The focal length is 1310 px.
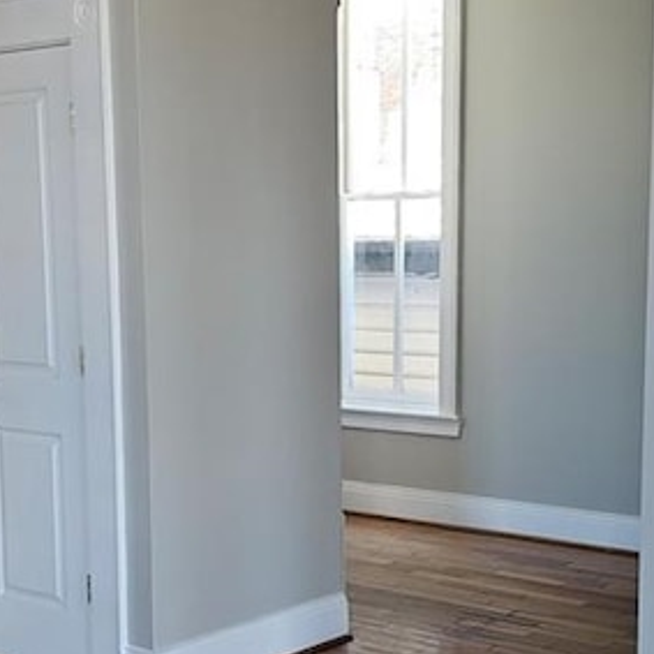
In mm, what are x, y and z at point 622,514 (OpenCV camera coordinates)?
(1367, 861, 5934)

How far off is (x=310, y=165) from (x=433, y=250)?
2.34m

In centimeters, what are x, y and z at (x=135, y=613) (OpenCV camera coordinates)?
(-58, 87, 393)

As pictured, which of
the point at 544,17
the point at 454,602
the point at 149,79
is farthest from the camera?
the point at 544,17

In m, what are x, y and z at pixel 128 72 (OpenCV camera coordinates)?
(-0.56, -0.71, 3.84)

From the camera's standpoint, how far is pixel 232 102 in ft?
13.5

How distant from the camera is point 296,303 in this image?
14.3 feet

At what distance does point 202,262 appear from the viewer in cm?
401

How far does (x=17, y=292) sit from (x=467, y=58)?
2990mm

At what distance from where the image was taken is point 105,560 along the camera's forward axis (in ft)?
13.1

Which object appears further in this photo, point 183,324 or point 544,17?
point 544,17

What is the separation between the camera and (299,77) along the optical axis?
4.35m

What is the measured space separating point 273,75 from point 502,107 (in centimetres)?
226

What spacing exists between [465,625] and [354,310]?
257 cm

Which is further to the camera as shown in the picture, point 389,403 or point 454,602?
point 389,403

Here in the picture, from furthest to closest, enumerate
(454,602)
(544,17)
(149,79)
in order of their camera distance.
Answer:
(544,17), (454,602), (149,79)

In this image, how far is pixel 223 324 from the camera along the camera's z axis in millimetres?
4088

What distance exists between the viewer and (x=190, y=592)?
157 inches

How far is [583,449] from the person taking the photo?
605 cm

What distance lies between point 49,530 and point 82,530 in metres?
0.17

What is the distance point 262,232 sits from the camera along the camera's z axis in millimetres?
4218

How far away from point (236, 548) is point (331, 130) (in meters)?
1.43
